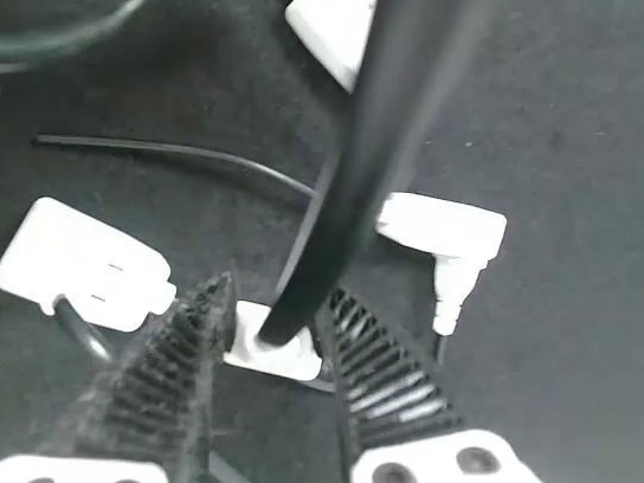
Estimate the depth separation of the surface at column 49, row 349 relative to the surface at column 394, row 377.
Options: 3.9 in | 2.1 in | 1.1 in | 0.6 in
3.9 in
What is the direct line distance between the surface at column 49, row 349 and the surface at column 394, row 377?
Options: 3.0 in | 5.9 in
5.9 in
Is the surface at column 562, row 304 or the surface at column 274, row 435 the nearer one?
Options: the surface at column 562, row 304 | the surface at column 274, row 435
the surface at column 274, row 435
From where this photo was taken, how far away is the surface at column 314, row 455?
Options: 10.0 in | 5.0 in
10.0 in
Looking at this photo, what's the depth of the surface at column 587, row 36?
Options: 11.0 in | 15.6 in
11.0 in
